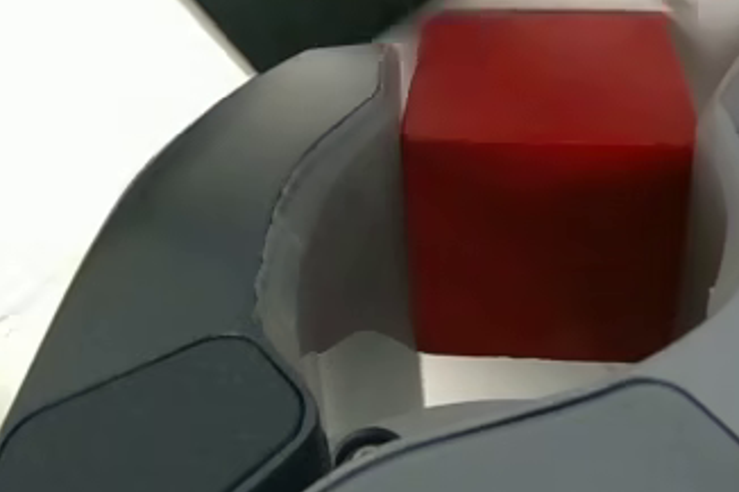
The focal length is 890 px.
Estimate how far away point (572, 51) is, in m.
0.14
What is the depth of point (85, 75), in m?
0.18
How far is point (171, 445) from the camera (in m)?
0.07
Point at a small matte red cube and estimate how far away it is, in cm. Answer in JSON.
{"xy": [547, 121], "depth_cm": 11.7}
